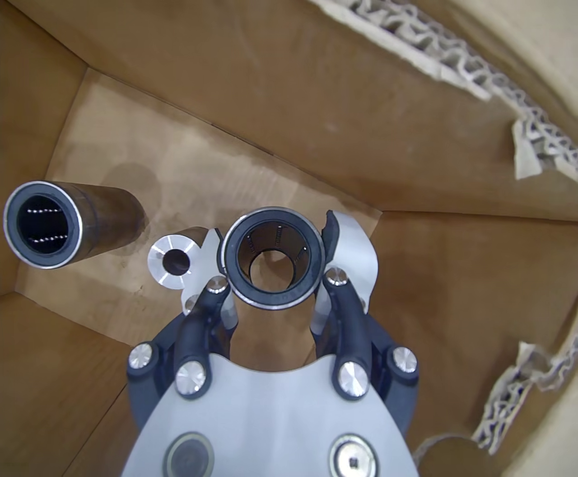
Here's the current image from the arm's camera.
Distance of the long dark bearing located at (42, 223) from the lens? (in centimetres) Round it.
13

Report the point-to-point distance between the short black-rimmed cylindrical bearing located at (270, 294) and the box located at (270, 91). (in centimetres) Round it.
9

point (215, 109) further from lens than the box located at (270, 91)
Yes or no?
Yes

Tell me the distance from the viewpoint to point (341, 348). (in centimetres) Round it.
6

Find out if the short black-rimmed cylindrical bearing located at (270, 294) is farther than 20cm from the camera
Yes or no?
No

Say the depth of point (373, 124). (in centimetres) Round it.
8

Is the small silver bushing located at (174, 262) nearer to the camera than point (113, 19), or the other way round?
point (113, 19)

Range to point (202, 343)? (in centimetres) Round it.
6

